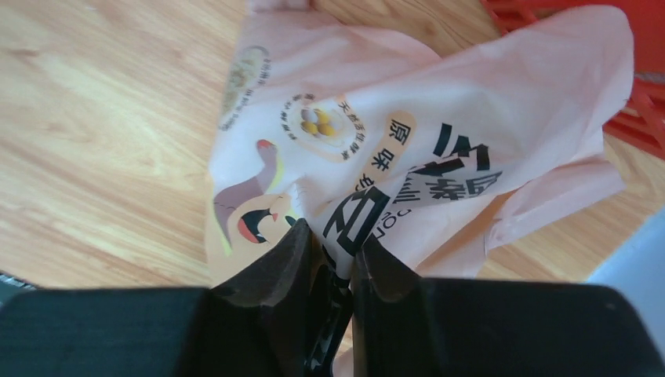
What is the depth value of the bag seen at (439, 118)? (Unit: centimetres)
12.6 cm, roughly.
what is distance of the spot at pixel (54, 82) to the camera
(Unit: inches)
I'd say 9.8 in.
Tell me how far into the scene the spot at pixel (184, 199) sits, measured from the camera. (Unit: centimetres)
Its depth is about 28.7 cm.
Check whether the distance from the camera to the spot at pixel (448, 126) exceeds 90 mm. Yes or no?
Yes.
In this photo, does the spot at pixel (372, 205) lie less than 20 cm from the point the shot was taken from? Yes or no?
Yes.
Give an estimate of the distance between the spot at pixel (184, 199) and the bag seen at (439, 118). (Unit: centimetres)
Around 23.4 cm.
